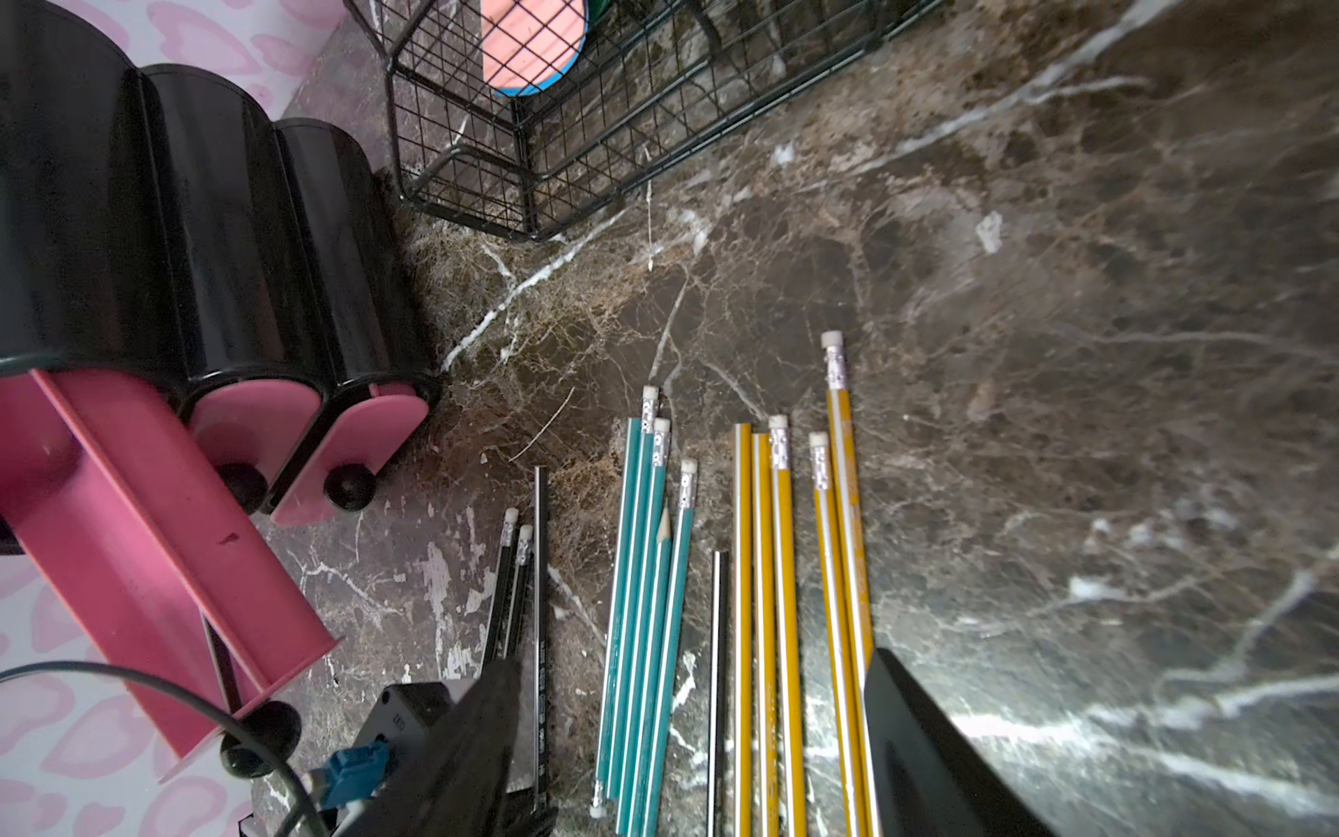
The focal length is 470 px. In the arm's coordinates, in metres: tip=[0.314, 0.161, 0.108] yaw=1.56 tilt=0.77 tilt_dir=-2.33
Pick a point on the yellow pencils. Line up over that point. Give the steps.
Yellow pencils: pixel (767, 580)
Spot straight below the gripper: (826, 579)
Error right in the image ~ -0.023 m
Error up in the image ~ -0.004 m
Image right, in the arm's axes = (cos(yaw), sin(yaw)) = (cos(1.56), sin(1.56)) = (0.011, 1.000)
Image up, in the arm's axes = (-sin(yaw), cos(yaw)) = (-1.000, 0.011)
Move = error right * image right + error up * image up = -0.023 * (0.011, 1.000) + (-0.004) * (-1.000, 0.011) = (0.004, -0.023) m
Target = tip + move = (0.314, 0.161) + (0.004, -0.023) = (0.318, 0.138) m
Length of the move = sqrt(0.004**2 + (-0.023)**2) = 0.023 m
Lined up already (within 0.02 m)? 0.023 >= 0.02, so no
